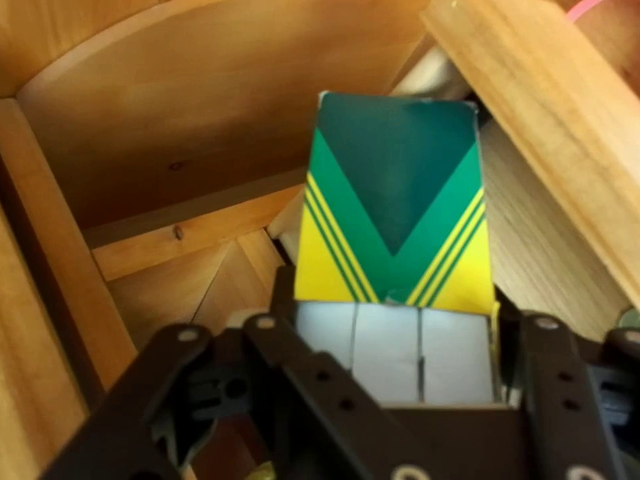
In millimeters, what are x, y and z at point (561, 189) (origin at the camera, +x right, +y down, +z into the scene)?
(73, -16, 155)

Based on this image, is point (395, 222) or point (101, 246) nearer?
point (395, 222)

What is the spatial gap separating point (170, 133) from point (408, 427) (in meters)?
0.277

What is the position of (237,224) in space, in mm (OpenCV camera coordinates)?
(-44, -8, 257)

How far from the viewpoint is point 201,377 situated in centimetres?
10.8

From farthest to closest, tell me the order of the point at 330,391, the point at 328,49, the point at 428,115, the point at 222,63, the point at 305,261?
the point at 328,49
the point at 222,63
the point at 428,115
the point at 305,261
the point at 330,391

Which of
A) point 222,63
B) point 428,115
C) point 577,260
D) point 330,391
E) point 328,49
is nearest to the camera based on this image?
point 330,391

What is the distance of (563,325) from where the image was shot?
5.08 inches

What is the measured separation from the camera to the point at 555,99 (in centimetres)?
15.2

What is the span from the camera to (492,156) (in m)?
0.220

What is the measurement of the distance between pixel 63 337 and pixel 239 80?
0.631 ft

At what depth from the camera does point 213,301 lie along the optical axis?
0.981ft

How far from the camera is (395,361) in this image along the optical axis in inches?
4.85

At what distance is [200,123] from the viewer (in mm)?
329

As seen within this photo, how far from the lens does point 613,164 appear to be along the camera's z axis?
147 mm

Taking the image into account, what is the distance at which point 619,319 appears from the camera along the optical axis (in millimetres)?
199

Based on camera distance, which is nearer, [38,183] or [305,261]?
[305,261]

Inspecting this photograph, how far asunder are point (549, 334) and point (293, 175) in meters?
0.353

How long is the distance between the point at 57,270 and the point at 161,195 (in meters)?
0.179

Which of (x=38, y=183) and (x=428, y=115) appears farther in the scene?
(x=38, y=183)

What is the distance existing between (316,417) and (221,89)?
0.876 ft

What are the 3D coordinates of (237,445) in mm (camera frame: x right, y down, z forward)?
(-57, 141, 331)

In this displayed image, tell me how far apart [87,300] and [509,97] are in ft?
0.589
